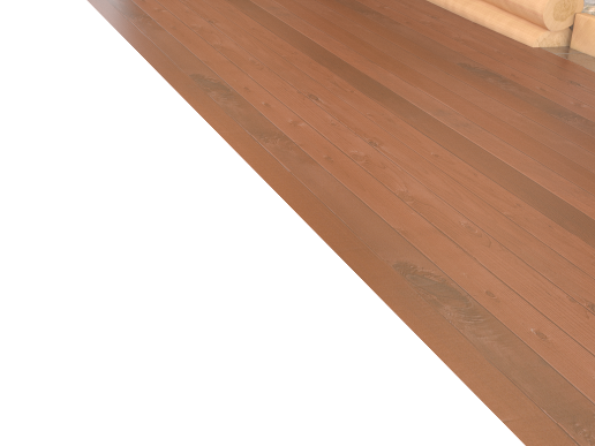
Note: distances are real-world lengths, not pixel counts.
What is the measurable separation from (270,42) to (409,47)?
102 cm

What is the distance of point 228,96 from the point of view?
5949mm

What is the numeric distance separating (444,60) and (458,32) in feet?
2.96

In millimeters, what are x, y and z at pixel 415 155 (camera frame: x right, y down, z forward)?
(613, -353, 5281)

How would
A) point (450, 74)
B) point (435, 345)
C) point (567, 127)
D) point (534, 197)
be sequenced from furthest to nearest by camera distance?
point (450, 74)
point (567, 127)
point (534, 197)
point (435, 345)

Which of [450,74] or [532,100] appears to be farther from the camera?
[450,74]

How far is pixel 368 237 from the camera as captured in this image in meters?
4.31

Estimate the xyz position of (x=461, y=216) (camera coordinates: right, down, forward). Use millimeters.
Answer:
(741, -32, 4597)

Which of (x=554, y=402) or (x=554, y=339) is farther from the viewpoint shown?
(x=554, y=339)

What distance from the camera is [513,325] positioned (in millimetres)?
3716

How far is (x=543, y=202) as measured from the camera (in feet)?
15.8

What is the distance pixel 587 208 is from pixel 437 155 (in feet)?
2.83

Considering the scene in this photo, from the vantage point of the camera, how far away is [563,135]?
577 cm

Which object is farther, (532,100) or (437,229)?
(532,100)

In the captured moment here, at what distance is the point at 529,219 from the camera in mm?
4619

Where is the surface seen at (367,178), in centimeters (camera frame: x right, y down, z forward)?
(34, -22, 493)

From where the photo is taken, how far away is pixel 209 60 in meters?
6.61

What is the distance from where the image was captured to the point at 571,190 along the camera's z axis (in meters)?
4.99

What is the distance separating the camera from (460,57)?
7.21 metres

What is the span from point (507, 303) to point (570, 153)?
188 cm

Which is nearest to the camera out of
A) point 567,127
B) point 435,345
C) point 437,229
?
point 435,345

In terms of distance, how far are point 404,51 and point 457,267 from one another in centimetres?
343

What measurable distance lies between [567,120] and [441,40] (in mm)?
1821
